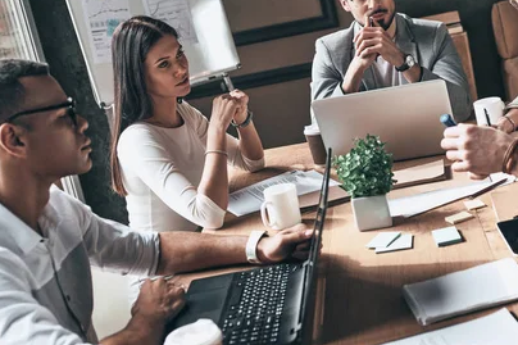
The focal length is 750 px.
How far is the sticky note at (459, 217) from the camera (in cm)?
164.3
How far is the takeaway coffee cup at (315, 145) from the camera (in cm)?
224.6
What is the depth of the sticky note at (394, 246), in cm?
155.6
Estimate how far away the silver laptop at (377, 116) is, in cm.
210.9
